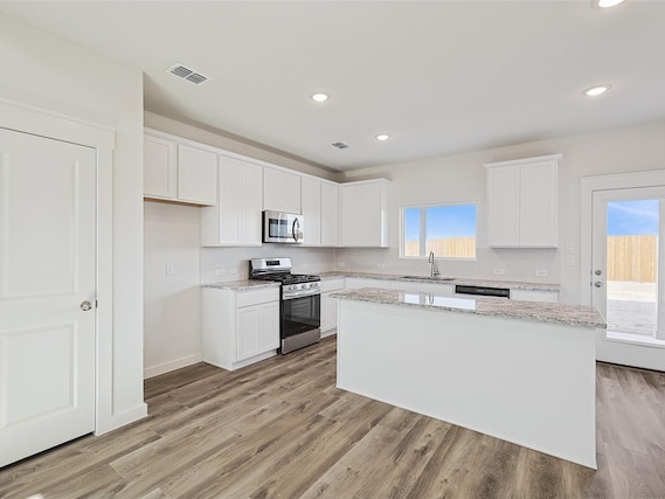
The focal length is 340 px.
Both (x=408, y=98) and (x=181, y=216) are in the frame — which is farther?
(x=181, y=216)

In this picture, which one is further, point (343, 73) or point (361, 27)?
point (343, 73)

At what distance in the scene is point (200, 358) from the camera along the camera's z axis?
13.0 ft

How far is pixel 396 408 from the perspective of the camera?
9.56 ft

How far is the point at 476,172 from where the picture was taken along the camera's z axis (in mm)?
4950

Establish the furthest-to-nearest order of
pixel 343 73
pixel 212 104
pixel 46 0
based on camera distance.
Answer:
pixel 212 104, pixel 343 73, pixel 46 0

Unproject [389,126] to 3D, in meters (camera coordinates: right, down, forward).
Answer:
(0.65, -1.41, 3.95)

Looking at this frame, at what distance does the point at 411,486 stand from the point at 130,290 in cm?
233

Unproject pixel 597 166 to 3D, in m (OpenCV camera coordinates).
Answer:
(3.13, -0.98, 4.15)

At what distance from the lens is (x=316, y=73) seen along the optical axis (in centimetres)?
272

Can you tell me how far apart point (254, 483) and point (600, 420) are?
105 inches

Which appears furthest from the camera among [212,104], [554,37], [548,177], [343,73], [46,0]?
[548,177]

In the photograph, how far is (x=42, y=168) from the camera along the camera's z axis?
2.14 meters

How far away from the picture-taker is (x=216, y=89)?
298 centimetres

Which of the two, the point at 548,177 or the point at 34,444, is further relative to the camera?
the point at 548,177

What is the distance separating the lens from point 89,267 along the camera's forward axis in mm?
2343

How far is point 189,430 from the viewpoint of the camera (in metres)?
2.49

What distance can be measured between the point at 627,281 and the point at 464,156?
2.46 meters

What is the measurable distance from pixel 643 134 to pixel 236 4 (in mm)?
4456

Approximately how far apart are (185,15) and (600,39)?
8.68 ft

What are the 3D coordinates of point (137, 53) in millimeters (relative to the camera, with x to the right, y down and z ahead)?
(-1388, -1395, 2397)

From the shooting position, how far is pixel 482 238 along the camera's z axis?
4.92 m

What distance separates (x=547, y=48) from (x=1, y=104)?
349 cm
